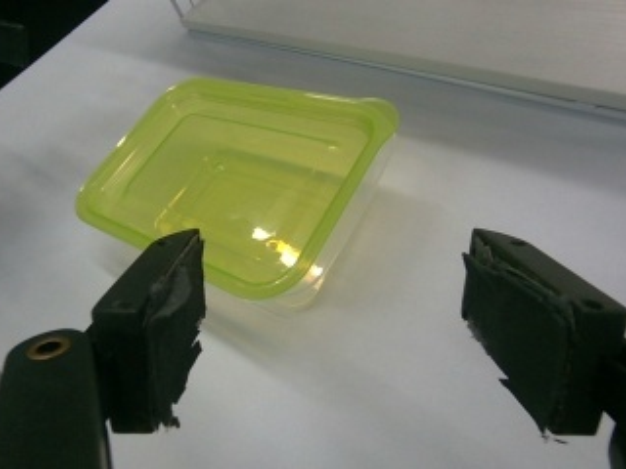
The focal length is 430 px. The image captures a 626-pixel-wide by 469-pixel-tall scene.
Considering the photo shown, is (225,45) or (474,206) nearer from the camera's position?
(474,206)

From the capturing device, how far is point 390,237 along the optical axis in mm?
219

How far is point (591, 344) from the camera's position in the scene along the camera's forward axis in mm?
69

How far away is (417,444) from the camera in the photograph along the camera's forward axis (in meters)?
0.17

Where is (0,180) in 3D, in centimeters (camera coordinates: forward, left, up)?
(34.9, 26.4, 4.6)

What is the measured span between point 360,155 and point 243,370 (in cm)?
11.4

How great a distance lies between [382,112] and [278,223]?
0.07 m

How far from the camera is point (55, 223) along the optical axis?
0.978 feet

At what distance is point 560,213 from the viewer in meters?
0.20

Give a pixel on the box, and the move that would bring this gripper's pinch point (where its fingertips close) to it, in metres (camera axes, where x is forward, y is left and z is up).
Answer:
[237, 176], offset (0.095, 0.042, 0.035)

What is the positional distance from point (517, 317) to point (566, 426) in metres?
0.02

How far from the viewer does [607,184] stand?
0.20 m

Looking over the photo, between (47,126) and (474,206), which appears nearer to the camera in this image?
(474,206)

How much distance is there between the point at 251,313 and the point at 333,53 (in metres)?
0.20

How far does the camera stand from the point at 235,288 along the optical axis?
17.0cm

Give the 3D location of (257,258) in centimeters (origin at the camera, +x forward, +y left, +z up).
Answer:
(17.7, 2.3, -1.0)

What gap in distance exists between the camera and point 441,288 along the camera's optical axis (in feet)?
0.65

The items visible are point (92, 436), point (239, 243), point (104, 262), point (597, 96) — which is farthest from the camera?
point (104, 262)
